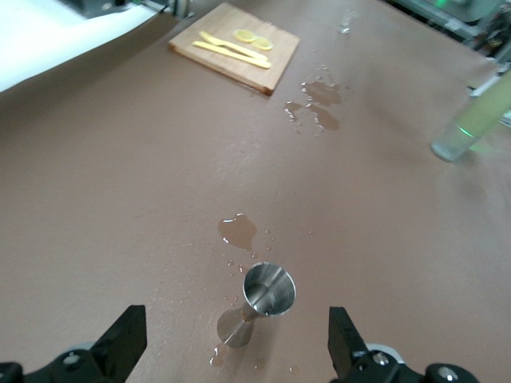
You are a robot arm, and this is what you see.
the jigger distance to camera: 0.296 m.
sideways move to the jigger: Right: 0.020 m.
